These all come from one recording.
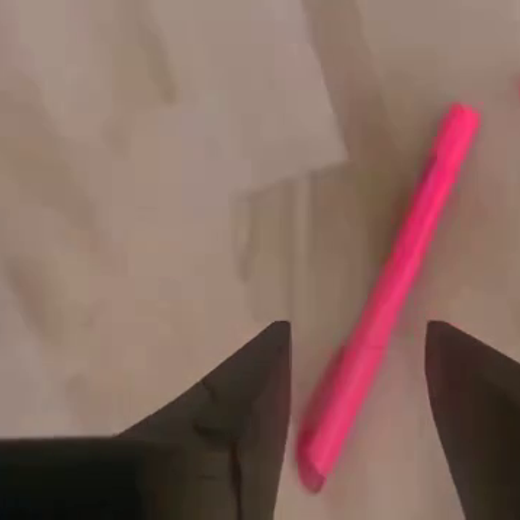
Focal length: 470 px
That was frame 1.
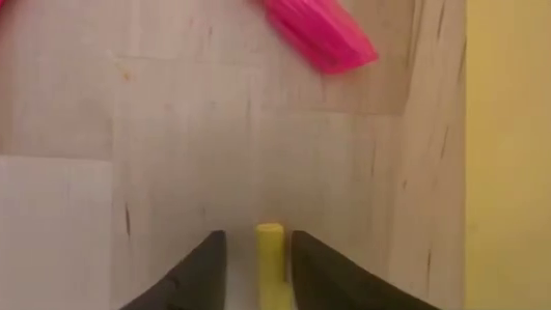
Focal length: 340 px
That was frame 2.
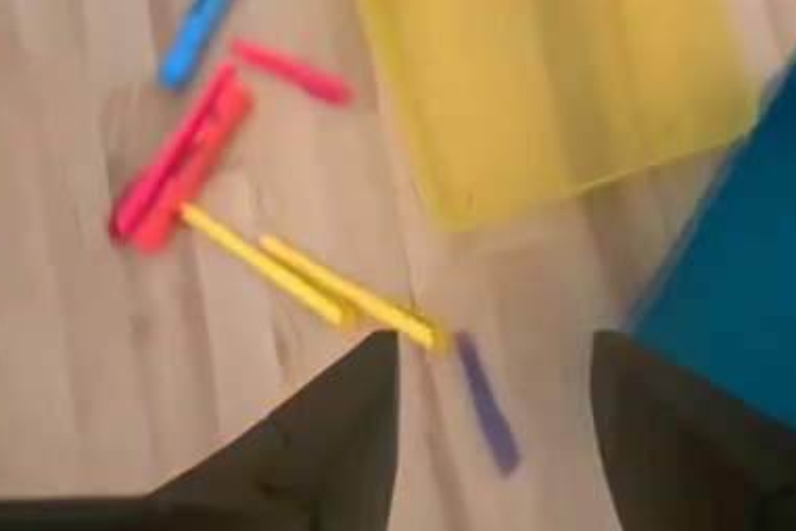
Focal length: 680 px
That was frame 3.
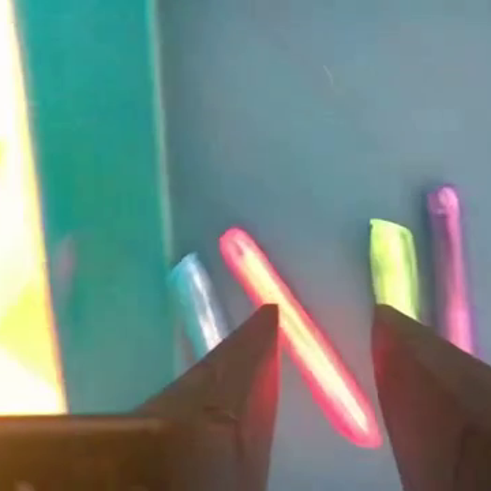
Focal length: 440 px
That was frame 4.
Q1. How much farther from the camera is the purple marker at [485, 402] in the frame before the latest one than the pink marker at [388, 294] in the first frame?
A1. 269 mm

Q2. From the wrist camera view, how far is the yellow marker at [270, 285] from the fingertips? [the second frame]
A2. 14 mm

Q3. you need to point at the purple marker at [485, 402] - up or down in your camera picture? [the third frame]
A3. down

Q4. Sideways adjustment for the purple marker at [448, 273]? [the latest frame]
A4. 44 mm right

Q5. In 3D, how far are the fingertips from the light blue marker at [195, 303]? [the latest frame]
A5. 58 mm

